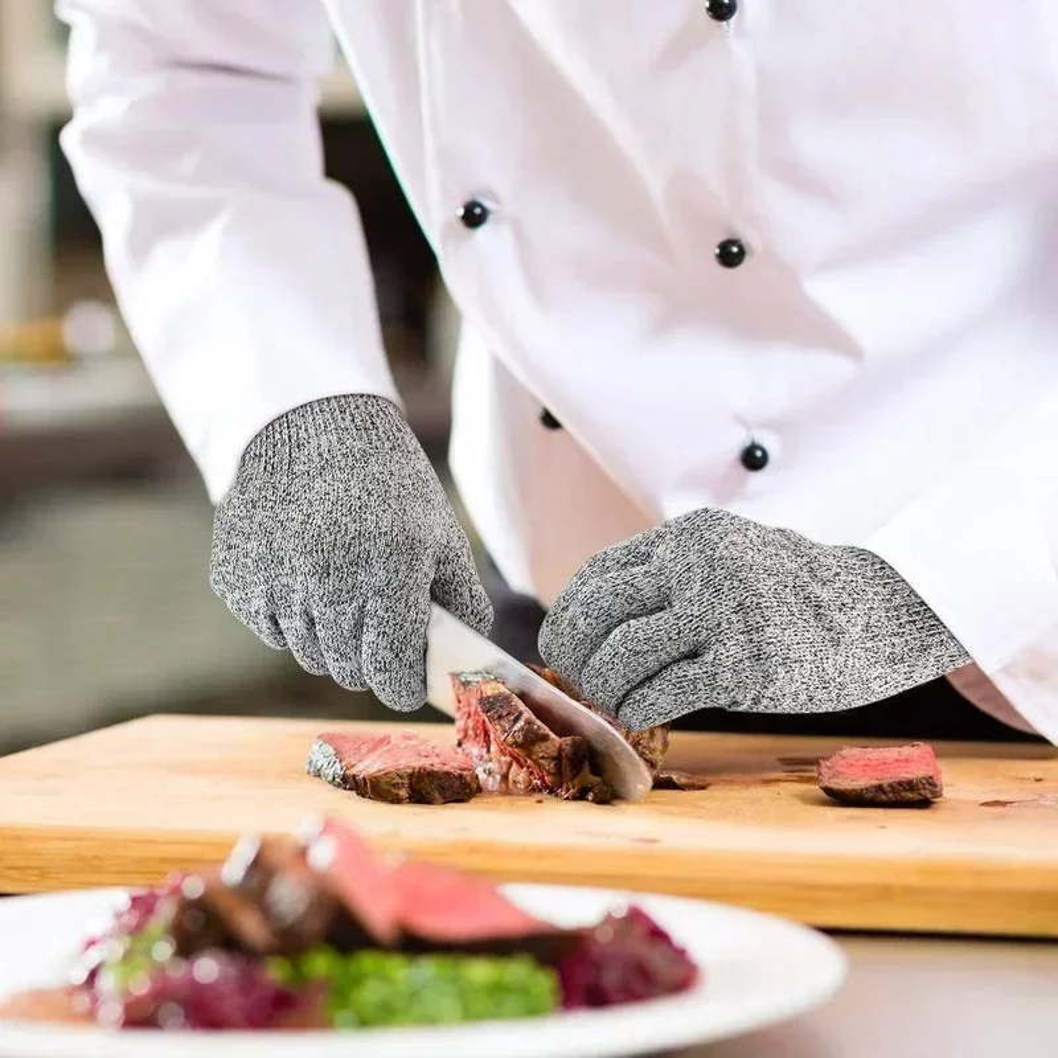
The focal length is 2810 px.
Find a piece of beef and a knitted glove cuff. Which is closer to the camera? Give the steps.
Piece of beef: pixel (393, 767), depth ≈ 124.6 cm
Knitted glove cuff: pixel (325, 435), depth ≈ 139.4 cm
Compare the depths: 124.6 < 139.4
Closer: piece of beef
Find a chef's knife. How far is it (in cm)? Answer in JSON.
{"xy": [534, 696], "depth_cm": 128.9}
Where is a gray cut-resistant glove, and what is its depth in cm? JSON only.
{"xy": [738, 624], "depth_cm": 125.0}
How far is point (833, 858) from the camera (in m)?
1.112
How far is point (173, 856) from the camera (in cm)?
116.6
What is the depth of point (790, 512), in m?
1.384
